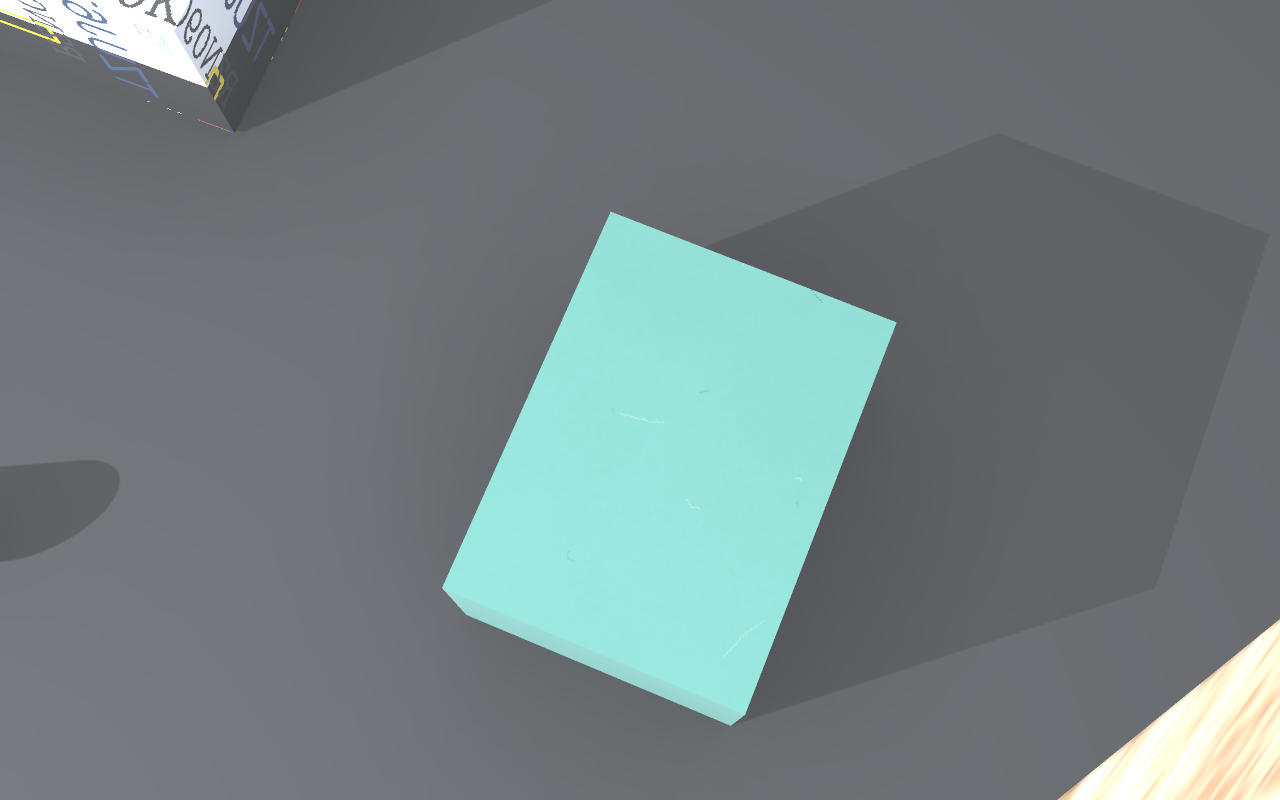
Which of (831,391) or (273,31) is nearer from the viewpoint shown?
(831,391)

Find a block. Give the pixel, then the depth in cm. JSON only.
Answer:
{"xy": [670, 468], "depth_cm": 22.6}

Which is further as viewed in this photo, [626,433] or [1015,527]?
[1015,527]

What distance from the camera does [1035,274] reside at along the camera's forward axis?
10.61 inches

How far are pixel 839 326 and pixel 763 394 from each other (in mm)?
16

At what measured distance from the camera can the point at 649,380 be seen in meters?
0.230

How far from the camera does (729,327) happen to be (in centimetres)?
23.2

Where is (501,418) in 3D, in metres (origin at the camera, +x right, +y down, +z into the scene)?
(-0.024, 0.003, 0.262)

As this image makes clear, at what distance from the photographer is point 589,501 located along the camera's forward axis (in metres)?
0.225

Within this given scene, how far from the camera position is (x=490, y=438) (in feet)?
0.857

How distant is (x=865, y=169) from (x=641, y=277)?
63mm

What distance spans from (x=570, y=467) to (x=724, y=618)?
0.032 m

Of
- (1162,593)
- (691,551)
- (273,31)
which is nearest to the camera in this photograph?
(691,551)

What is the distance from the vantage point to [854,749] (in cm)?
24.8

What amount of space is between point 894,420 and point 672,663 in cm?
6.9

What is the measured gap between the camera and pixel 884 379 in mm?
264

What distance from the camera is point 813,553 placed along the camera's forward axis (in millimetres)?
256

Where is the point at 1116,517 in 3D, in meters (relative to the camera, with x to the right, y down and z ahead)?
(0.083, 0.020, 0.258)
